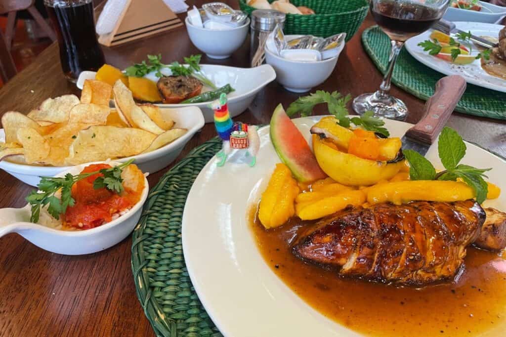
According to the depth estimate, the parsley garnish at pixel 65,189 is 33 cm from the camera.
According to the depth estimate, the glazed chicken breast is 33 cm from the camera.
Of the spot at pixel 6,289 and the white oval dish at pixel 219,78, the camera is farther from the white oval dish at pixel 219,78.
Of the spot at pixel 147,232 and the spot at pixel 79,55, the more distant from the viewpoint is the spot at pixel 79,55.
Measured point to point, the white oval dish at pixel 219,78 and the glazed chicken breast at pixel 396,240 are 33 cm apart.
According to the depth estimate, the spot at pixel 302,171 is 41 cm from the camera.
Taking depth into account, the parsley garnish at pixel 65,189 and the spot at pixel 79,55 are 29 cm apart.
